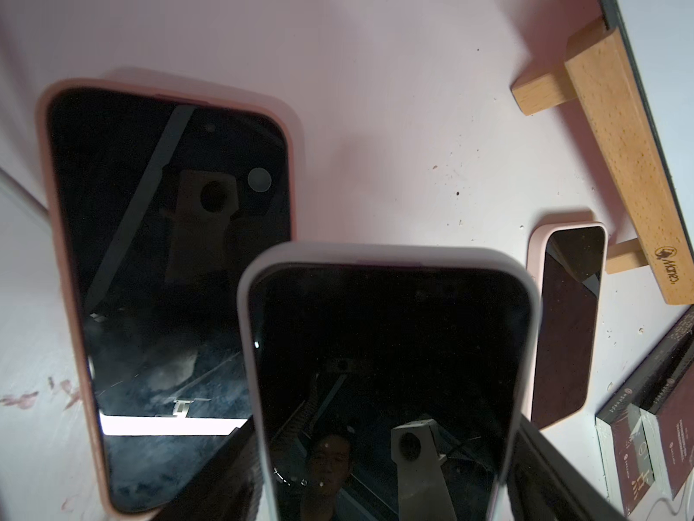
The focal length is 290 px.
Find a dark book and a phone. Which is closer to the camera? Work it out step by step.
Dark book: at (628, 471), depth: about 30.8 cm
Phone: at (567, 248), depth: about 21.0 cm
Comparison: 21.0 < 30.8
Closer: phone
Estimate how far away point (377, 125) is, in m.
0.148
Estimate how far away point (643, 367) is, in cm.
30.7
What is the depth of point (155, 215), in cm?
10.3
